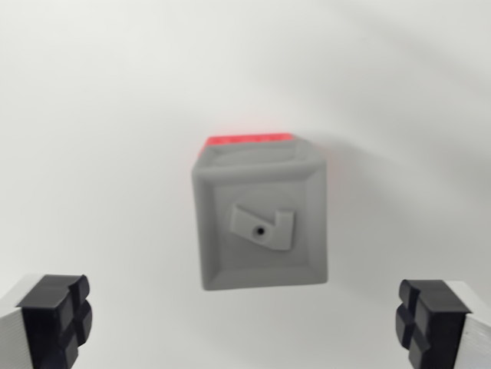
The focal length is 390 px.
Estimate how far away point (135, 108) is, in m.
0.249
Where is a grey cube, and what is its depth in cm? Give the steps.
Location: (259, 190)
Edges: (196, 215), (325, 207)
Size in the image = √((325 - 196)² + (215 - 207)²) = 129 px
Actual size ≈ 5.2 cm
Distance from the camera = focal length · actual size / size in the image = 390 · 5.2 / 129 = 15.7 cm
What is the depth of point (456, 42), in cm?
23.9
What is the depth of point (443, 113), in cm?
25.0
